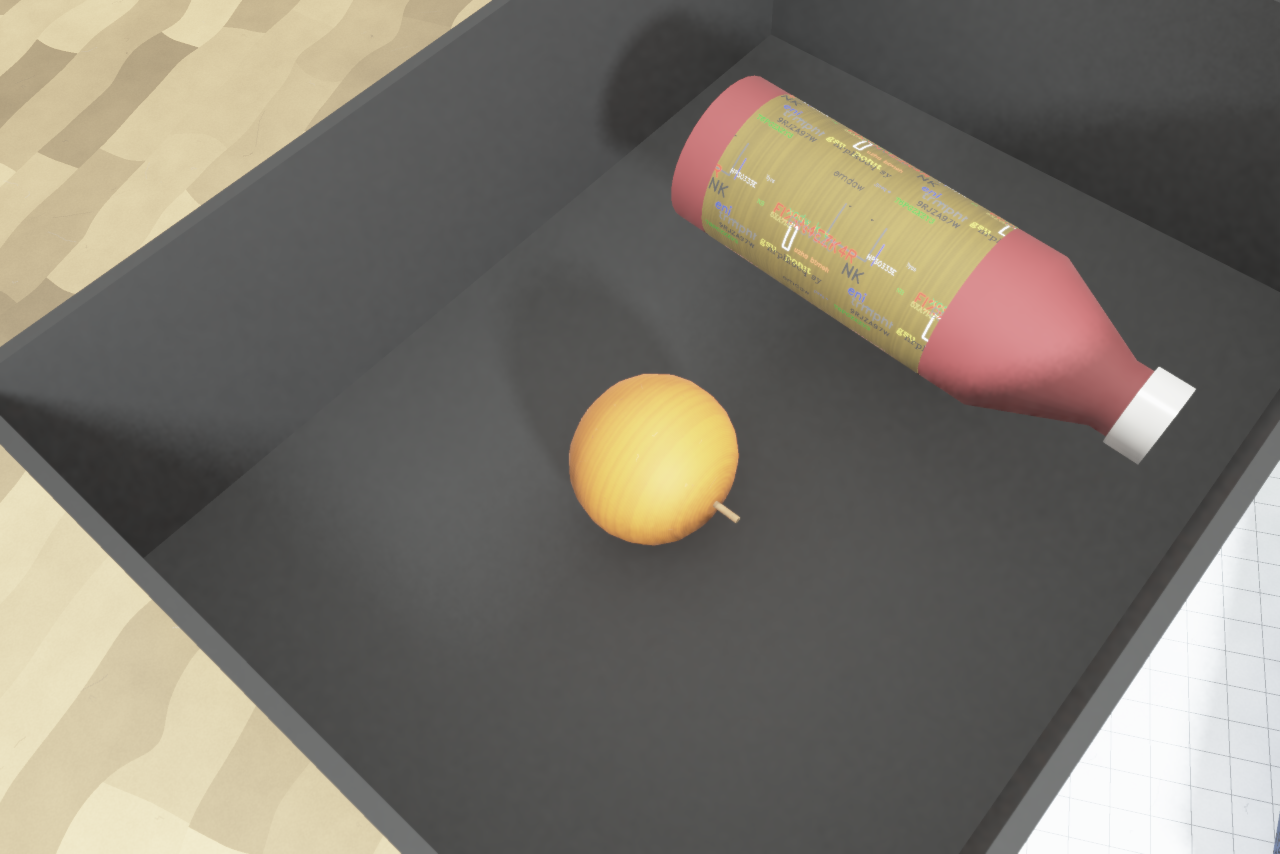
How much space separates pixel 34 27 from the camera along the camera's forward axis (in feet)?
1.977

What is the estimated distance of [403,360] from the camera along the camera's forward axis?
1.532ft

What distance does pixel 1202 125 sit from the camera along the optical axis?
1.447ft

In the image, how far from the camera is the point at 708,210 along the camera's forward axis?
0.407 meters

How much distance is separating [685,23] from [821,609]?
0.273m

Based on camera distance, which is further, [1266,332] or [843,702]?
[1266,332]

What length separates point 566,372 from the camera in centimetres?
46.0

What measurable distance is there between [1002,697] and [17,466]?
389 millimetres

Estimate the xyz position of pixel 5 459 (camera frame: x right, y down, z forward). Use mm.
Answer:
(-257, 13, 452)

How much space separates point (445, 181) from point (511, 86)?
0.045 meters

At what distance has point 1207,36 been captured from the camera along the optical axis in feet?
1.363

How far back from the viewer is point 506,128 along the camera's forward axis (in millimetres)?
447

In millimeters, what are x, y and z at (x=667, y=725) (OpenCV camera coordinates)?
(9, 101, 379)

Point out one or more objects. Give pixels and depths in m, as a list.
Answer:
- bottle [915,267]: 0.367 m

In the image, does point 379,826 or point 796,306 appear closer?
point 379,826

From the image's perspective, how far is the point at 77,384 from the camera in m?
0.352

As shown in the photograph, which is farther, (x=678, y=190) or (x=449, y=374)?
(x=449, y=374)

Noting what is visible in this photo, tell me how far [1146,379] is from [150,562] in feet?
1.178
